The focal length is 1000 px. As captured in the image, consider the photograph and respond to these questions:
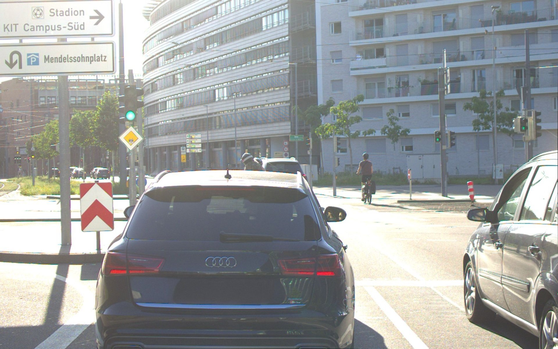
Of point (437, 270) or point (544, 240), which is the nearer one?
point (544, 240)

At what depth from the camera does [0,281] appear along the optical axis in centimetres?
1283

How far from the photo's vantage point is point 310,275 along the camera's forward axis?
6371 mm

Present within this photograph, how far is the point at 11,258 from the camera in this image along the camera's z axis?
16.0 metres

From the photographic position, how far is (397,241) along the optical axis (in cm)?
1824

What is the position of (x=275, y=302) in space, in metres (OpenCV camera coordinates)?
(-0.01, 0.82, 6.26)

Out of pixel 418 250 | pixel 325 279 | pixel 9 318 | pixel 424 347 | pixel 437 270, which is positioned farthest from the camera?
pixel 418 250

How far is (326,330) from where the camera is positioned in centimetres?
620

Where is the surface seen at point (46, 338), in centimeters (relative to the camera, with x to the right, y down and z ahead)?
(-199, 143, 858)

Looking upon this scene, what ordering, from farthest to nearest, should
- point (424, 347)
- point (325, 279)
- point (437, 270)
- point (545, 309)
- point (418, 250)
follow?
point (418, 250)
point (437, 270)
point (424, 347)
point (545, 309)
point (325, 279)

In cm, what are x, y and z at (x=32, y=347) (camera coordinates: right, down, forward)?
(-203, 145, 826)

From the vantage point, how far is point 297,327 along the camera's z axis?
6.16 metres

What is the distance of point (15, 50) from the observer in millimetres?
16510

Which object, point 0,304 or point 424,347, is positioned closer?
point 424,347

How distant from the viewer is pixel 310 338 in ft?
20.8

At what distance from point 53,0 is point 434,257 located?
748 centimetres

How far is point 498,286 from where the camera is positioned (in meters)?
8.42

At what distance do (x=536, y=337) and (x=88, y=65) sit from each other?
9.99 metres

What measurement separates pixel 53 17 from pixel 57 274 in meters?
4.99

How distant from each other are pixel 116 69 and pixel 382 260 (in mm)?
5389

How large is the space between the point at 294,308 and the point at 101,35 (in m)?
11.1

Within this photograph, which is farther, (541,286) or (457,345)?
(457,345)

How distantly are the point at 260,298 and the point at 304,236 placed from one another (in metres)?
0.49
